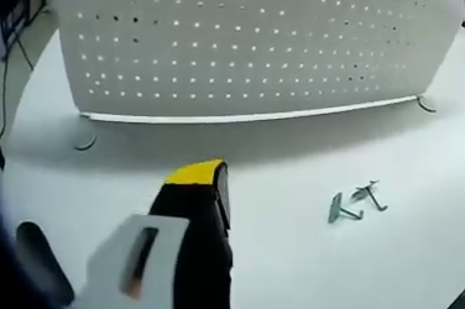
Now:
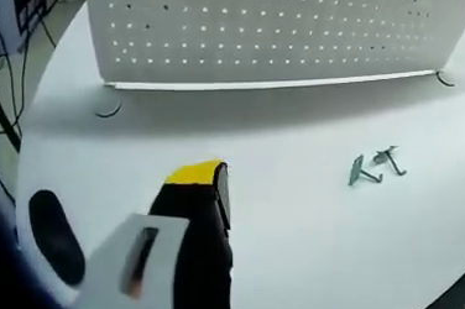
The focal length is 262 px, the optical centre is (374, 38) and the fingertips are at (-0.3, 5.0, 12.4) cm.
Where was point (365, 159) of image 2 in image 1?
[344, 197]
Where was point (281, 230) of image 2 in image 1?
[263, 270]
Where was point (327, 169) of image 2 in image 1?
[306, 208]
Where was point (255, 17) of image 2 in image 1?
[229, 52]
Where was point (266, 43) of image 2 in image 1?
[240, 77]
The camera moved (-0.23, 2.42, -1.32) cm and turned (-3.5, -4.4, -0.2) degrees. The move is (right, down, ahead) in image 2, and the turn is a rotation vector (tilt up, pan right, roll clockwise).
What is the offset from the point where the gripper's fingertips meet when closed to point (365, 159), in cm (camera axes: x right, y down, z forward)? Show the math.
In image 1: (344, 197)
Lens distortion: too large to triangulate
Depth ≈ 33.1 cm
Right of the camera ≈ -1.2 cm
Down from the camera ≈ 16.5 cm
Offset = (right, down, depth) − fingertips = (-1.2, 16.5, 33.1) − (-0.3, 5.0, 12.4) = (-0.9, 11.5, 20.7) cm
Is that point where the fingertips would close? no
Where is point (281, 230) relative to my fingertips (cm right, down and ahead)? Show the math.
In image 1: (263, 270)
Lens distortion: too large to triangulate
Depth ≈ 19.9 cm
Right of the camera ≈ -9.3 cm
Down from the camera ≈ 19.3 cm
Offset = (right, down, depth) − fingertips = (-9.3, 19.3, 19.9) − (-0.3, 5.0, 12.4) = (-9.0, 14.3, 7.5) cm
Is that point where the fingertips would close? no
